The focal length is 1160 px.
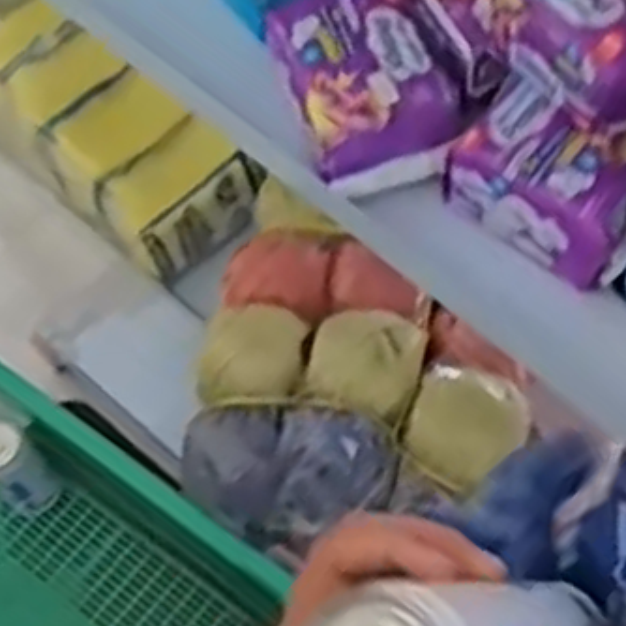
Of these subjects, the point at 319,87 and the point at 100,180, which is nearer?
the point at 319,87

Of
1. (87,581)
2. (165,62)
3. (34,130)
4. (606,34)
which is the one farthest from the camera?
(165,62)

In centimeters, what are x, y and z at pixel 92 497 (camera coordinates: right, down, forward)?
(-19.7, 16.6, 104.6)

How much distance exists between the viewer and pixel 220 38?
1.283 m

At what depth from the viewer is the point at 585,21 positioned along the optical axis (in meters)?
0.602

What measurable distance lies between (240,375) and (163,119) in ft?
1.054

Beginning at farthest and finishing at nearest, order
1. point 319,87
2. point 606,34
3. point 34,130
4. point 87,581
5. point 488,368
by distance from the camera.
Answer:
point 34,130, point 87,581, point 488,368, point 319,87, point 606,34

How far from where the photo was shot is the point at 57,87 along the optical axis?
45.57 inches

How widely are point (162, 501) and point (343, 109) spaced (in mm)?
500

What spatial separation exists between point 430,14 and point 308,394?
318 mm

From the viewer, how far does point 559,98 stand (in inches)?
24.93

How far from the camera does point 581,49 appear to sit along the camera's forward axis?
60.4 centimetres

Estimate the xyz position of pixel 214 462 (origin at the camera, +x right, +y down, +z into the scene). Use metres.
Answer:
(-0.076, 0.116, 0.904)

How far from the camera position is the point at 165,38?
1.267m

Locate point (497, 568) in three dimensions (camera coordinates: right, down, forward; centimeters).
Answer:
(5.5, 7.6, 33.8)

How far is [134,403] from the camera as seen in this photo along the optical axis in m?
1.211

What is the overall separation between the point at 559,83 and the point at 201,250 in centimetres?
55.2

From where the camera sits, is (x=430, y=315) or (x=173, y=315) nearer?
(x=430, y=315)

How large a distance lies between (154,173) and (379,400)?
1.155ft

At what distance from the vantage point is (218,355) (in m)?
0.917

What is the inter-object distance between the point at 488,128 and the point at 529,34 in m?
0.052

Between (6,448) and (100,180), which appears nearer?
(6,448)

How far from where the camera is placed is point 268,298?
37.01 inches
